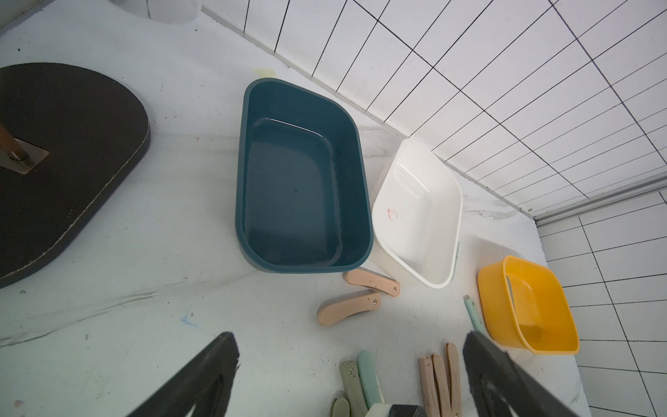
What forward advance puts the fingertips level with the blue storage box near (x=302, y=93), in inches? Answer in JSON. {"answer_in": 12.0}
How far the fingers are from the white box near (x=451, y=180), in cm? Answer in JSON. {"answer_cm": 44.5}
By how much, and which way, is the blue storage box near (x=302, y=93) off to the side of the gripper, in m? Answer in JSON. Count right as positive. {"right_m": -0.061}
